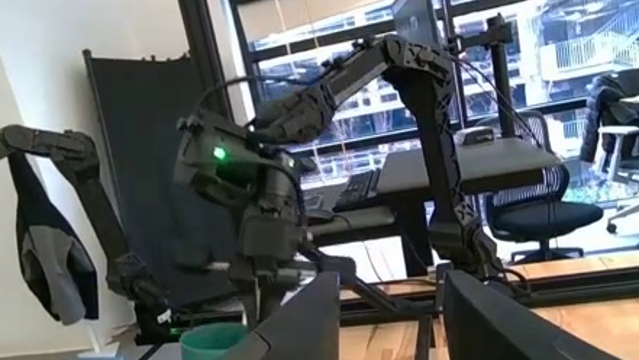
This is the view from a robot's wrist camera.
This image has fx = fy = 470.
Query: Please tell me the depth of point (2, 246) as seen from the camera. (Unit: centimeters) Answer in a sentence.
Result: Point (2, 246) lies at roughly 310.3 cm from the camera.
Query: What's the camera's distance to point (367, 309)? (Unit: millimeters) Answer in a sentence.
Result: The camera sees point (367, 309) at a depth of 815 mm.
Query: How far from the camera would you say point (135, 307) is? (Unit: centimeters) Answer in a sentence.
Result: Relative to the camera, point (135, 307) sits at a depth of 93.5 cm.
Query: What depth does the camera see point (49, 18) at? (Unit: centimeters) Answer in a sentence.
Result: From the lens, point (49, 18) is about 323.6 cm away.
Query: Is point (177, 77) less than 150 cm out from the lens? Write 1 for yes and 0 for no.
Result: 0
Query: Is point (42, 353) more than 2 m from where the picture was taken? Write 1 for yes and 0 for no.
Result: 1
